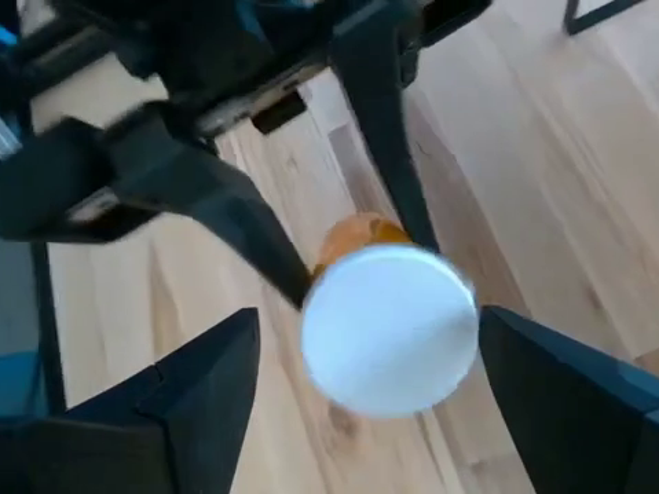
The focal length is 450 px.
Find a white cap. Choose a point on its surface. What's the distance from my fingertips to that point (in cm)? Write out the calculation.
Where the fingertips would meet: pixel (377, 326), depth: about 10.9 cm
White cap: pixel (390, 310), depth: about 10.2 cm
Forward = object depth - fingertip depth = 10.2 - 10.9 = -0.7 cm
Right of the fingertips: about 0.2 cm
Down from the fingertips: about -0.5 cm
Distance = sqrt(forward^2 + right^2 + down^2) = sqrt((-0.7)^2 + 0.2^2 + (-0.5)^2) = 0.9 cm
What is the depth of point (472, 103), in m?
0.35
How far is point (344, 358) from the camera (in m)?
0.10
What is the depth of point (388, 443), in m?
0.31
